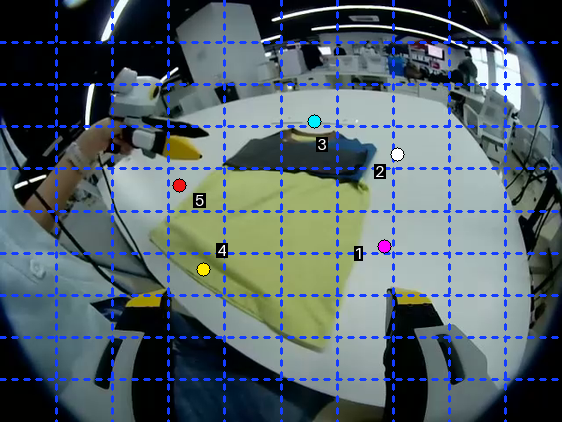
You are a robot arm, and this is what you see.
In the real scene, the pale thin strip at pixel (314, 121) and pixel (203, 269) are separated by 20.6 in, point to point.
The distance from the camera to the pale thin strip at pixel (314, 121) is 21.2 in.
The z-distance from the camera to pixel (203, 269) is 9.7 in.
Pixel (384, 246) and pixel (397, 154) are 9.5 in apart.
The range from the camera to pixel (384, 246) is 8.0 in.
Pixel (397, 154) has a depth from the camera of 12.9 in.
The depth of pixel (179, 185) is 17.7 in.
